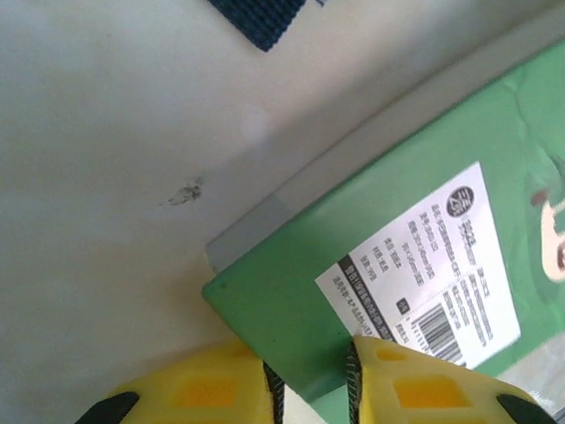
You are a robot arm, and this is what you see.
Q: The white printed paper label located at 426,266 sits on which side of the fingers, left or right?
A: Right
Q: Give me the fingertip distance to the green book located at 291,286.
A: 2.9 cm
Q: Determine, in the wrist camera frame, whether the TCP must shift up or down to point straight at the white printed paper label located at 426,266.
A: Up
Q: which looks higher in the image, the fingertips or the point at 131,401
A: The fingertips
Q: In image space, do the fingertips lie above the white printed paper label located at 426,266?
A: No
